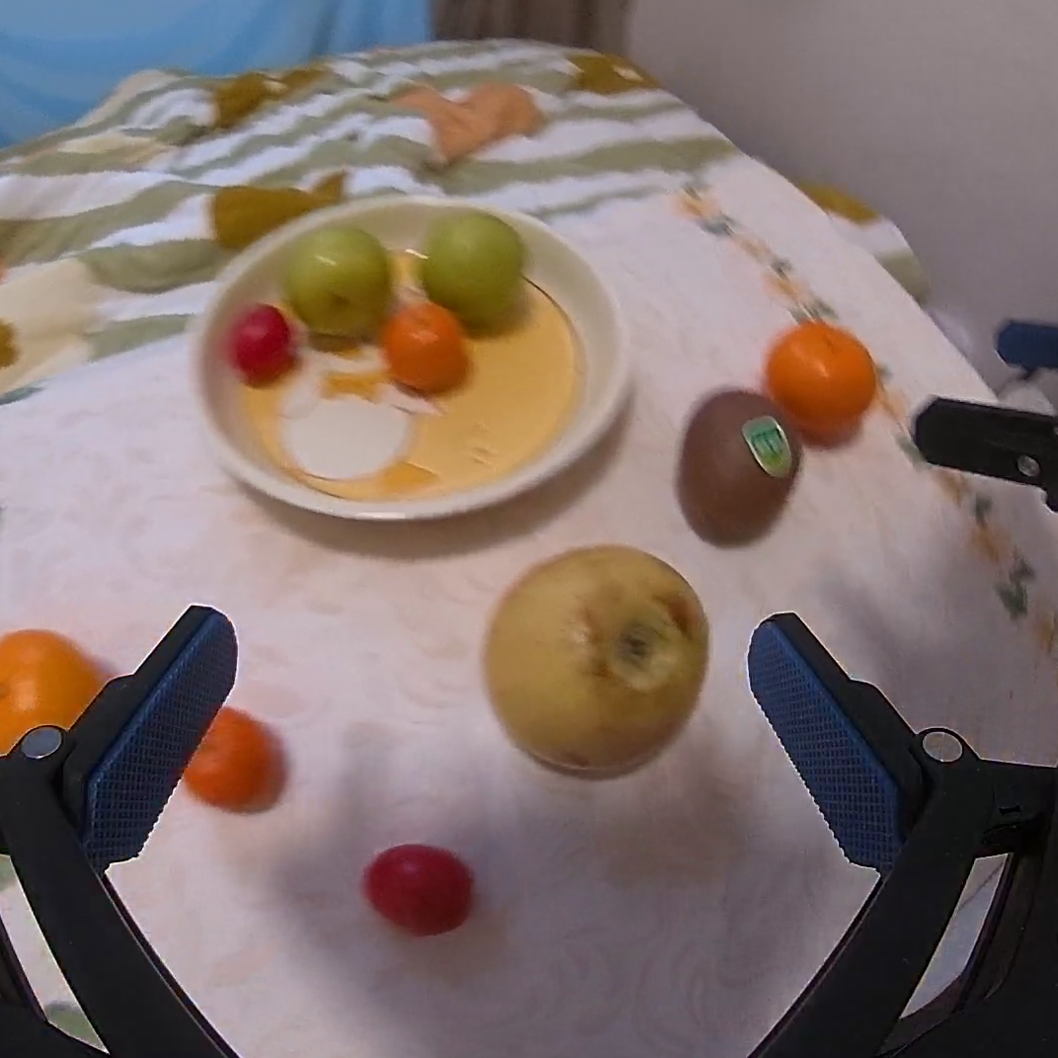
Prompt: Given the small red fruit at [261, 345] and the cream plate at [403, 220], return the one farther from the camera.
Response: The cream plate

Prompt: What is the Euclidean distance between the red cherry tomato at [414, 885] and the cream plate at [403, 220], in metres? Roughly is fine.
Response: 0.31 m

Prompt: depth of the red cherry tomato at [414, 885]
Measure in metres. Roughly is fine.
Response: 0.14 m

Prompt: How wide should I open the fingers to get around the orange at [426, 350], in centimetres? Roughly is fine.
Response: 3 cm

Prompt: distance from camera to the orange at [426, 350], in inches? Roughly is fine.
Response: 10 in

